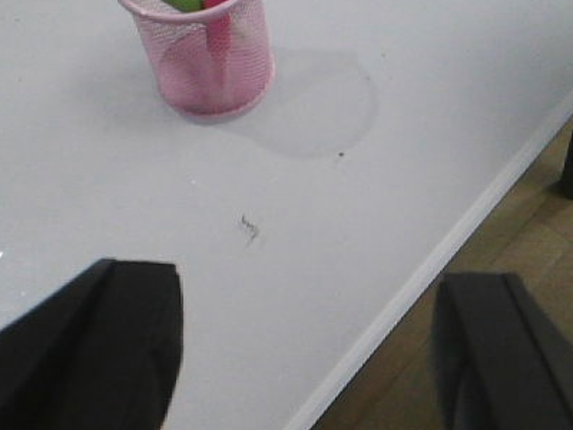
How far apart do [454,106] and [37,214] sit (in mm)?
272

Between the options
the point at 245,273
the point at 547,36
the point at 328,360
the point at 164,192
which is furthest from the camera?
the point at 547,36

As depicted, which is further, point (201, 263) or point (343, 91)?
point (343, 91)

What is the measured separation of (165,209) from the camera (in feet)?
1.426

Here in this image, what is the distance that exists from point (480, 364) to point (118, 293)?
0.173 feet

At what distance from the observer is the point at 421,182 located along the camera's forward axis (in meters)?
0.428

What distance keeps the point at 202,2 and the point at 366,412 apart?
0.800 meters

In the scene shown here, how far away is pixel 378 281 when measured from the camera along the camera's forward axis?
0.400m

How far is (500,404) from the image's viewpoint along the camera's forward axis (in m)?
0.084

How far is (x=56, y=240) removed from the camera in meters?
0.432

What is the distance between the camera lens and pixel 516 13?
486 millimetres

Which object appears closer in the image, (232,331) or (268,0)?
(232,331)

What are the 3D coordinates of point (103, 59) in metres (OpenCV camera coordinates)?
(-0.130, -0.111, 0.498)

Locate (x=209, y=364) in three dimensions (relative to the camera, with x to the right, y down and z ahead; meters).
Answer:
(-0.041, 0.079, 0.387)

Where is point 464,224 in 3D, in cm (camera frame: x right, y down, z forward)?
(10.5, 0.5, 41.3)

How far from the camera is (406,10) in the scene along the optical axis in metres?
0.496

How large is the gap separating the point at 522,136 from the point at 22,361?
0.400 m

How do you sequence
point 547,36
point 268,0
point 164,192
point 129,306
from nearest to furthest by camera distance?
point 129,306, point 164,192, point 547,36, point 268,0

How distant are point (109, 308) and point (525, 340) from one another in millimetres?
58

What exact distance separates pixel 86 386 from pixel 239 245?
13.00 inches

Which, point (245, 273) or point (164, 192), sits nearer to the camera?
point (245, 273)

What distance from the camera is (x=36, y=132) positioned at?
0.472 metres

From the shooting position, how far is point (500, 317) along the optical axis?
0.330 feet
